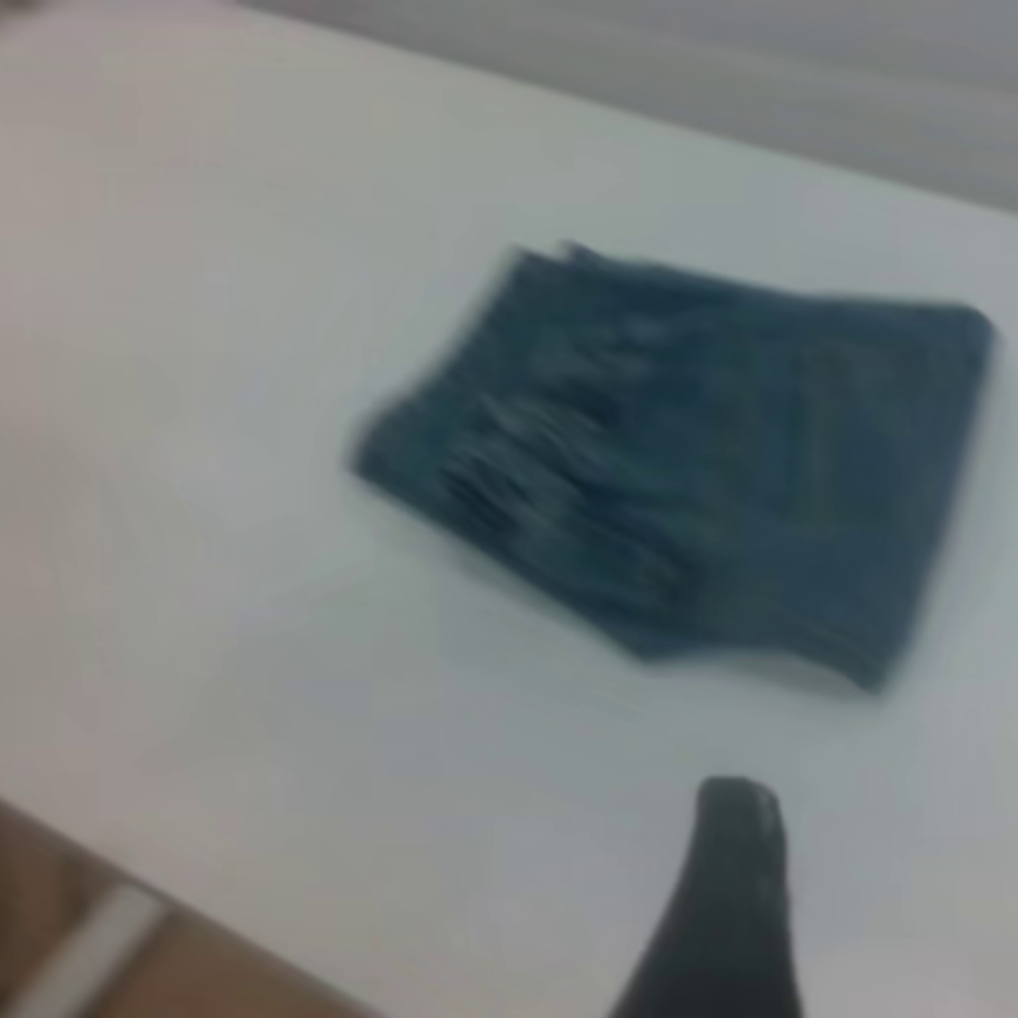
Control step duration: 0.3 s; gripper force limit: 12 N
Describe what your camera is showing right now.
A dark blue piece of clothing, wrinkled on one side, lies on a white table with a dark gripper finger pointing toward it from the bottom.

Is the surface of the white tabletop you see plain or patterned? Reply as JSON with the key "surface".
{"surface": "plain"}

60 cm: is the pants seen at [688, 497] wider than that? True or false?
False

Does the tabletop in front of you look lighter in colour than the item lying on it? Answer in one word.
Yes

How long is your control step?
My control step lasts 0.3 s.

